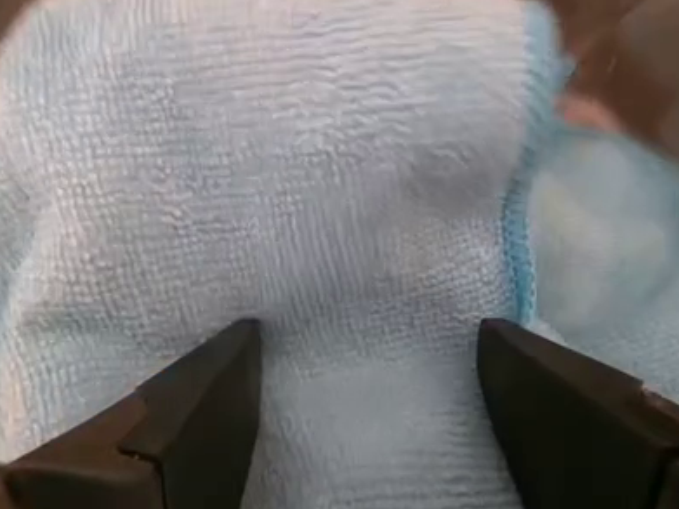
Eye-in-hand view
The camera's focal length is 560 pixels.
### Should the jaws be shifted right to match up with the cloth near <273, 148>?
Nope

